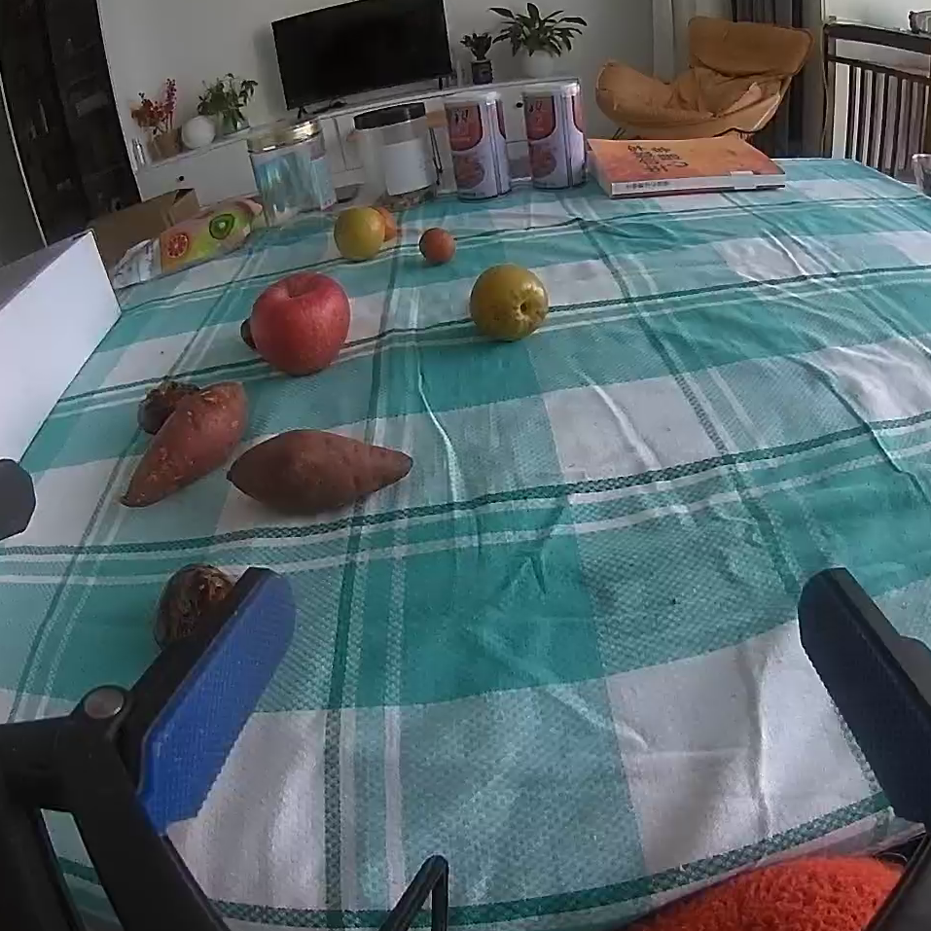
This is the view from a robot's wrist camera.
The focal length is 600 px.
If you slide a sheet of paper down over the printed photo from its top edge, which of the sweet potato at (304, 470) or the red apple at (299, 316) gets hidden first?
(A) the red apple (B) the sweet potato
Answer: (A)
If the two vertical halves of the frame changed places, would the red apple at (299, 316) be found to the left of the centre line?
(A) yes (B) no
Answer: (B)
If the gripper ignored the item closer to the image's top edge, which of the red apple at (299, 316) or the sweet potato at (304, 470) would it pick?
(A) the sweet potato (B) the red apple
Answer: (A)
